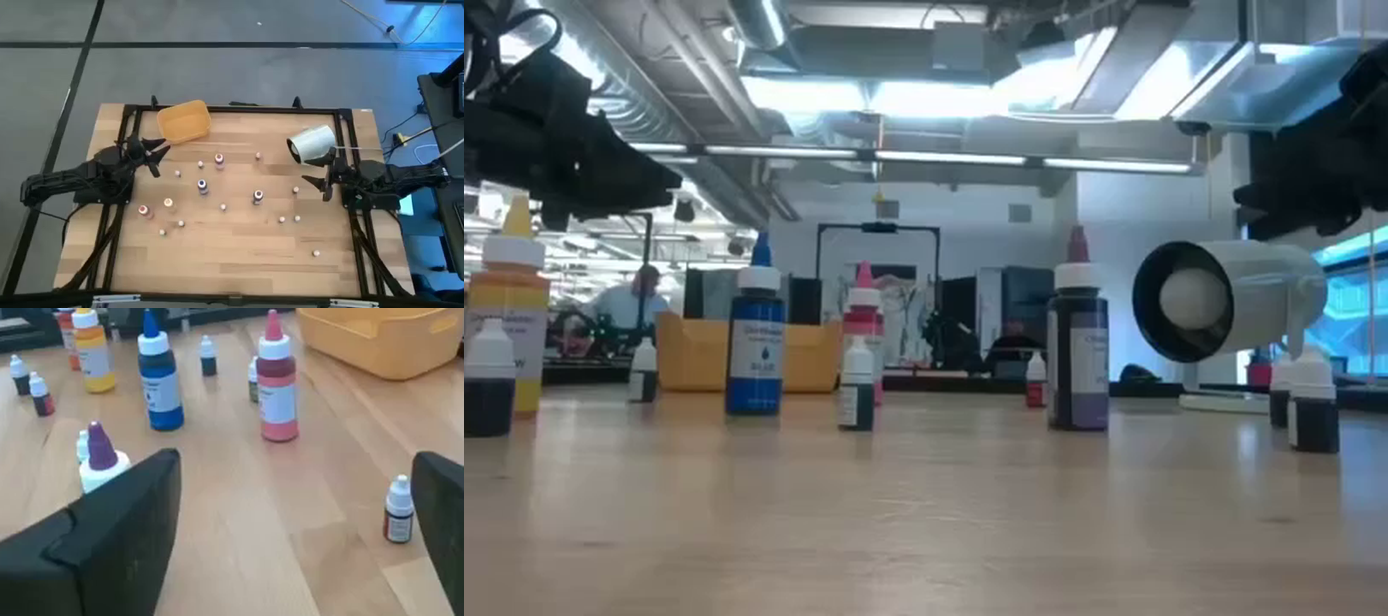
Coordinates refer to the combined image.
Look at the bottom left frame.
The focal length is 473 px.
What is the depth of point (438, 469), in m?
0.093
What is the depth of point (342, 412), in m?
0.461
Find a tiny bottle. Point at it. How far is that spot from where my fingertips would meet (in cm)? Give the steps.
Where the fingertips would meet: pixel (298, 478), depth ≈ 10.9 cm
Tiny bottle: pixel (399, 508), depth ≈ 29.7 cm
Ahead = object depth − fingertip depth = 29.7 − 10.9 = 18.8 cm
Right of the fingertips ≈ 8.2 cm
Down from the fingertips ≈ 5.1 cm
Total distance = √(ahead² + right² + down²) = √(18.8² + 8.2² + 5.1²) = 21.1 cm
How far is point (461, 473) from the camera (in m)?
0.090
